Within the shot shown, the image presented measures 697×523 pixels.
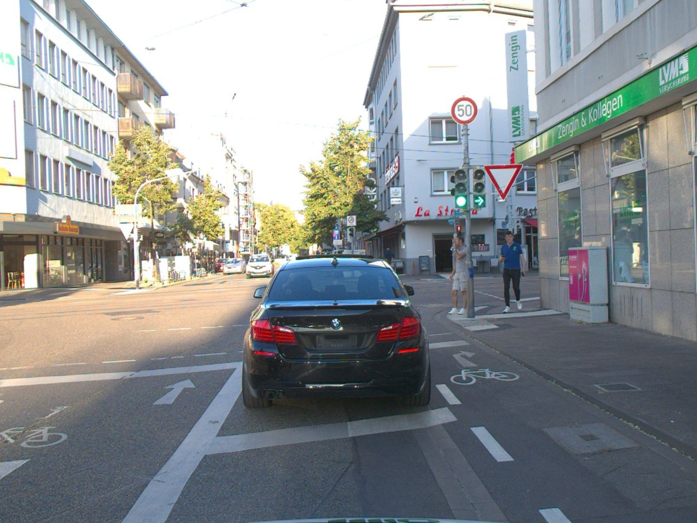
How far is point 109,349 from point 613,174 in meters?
9.13

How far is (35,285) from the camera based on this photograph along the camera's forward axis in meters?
35.7

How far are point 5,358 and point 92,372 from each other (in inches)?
92.7

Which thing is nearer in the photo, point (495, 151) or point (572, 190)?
point (572, 190)

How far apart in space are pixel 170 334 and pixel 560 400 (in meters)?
8.74

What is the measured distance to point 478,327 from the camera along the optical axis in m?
13.3

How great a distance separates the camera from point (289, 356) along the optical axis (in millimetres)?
6063

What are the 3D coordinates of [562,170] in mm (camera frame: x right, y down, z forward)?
(4642, -1888, 15263)

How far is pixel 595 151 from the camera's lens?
1320 centimetres

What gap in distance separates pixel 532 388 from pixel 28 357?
7706 mm

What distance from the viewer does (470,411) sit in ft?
20.7

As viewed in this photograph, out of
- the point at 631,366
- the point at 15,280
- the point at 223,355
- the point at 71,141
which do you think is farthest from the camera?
the point at 71,141

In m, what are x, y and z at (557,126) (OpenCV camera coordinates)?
(4.22, -2.59, 14.17)

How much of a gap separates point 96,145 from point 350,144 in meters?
16.8

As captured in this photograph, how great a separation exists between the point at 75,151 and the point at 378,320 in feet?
129

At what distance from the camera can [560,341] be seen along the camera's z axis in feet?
34.6

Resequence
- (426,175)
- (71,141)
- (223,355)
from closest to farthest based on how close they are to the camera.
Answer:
(223,355) → (71,141) → (426,175)

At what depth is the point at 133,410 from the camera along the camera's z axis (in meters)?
7.14

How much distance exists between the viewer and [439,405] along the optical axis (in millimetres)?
6996

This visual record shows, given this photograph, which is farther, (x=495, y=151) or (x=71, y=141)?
(x=495, y=151)

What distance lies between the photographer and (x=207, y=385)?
8.36m

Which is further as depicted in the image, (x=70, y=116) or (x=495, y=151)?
(x=495, y=151)

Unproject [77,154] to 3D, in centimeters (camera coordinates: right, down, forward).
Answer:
(-1592, -598, 4121)
